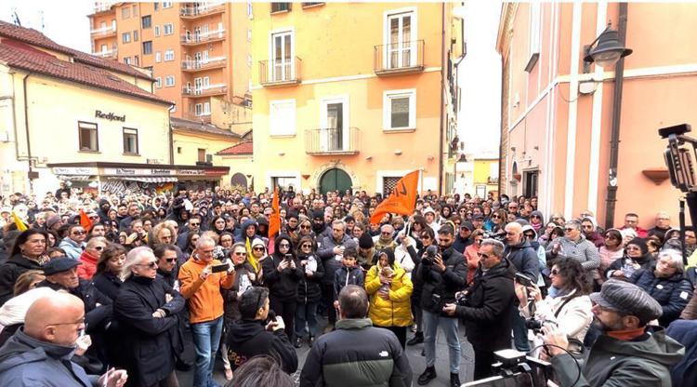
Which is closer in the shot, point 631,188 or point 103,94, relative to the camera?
point 631,188

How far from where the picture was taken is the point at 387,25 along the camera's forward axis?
17.0 metres

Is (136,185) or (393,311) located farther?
(136,185)

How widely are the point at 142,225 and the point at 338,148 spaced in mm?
12487

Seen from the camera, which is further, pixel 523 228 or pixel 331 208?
pixel 331 208

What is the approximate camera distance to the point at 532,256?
438 centimetres

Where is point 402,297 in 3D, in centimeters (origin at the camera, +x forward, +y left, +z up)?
(420, -64, -121)

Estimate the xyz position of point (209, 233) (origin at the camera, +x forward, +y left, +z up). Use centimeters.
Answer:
(483, 187, -54)

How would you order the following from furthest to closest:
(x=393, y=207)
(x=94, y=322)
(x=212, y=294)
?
(x=393, y=207)
(x=212, y=294)
(x=94, y=322)

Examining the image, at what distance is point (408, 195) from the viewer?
21.5 ft

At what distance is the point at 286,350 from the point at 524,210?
8149 millimetres

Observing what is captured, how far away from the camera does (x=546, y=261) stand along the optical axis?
5633 millimetres

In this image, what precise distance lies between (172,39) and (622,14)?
43136 mm

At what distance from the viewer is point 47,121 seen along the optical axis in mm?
19047

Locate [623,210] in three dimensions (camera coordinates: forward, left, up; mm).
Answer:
(7594, -5819, -364)

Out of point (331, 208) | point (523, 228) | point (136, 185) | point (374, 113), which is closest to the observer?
point (523, 228)

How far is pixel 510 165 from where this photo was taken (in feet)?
51.3

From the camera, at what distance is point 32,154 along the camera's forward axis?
18.5m

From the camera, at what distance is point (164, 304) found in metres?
3.31

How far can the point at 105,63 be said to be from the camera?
86.7ft

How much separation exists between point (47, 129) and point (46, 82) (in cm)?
247

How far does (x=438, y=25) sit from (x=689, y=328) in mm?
16393

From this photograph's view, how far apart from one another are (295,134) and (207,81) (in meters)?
26.5
